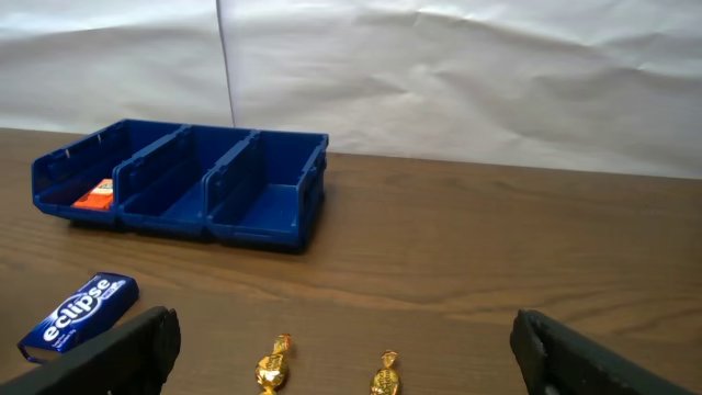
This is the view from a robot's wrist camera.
The blue three-compartment tray at x=225, y=182 — left of the gripper or not? (yes/no)
Yes.
How would the gripper need to translate, in its own coordinates, for its tips to touch the dark blue mint box at x=91, y=311 (cm)?
Left 20.5 cm, down 13.5 cm and forward 12.8 cm.
How far in front of the tool tip does the blue three-compartment tray at x=225, y=182 sit along the approach axis, ignoring sideways offset (cm)?
Roughly 27.7 cm.
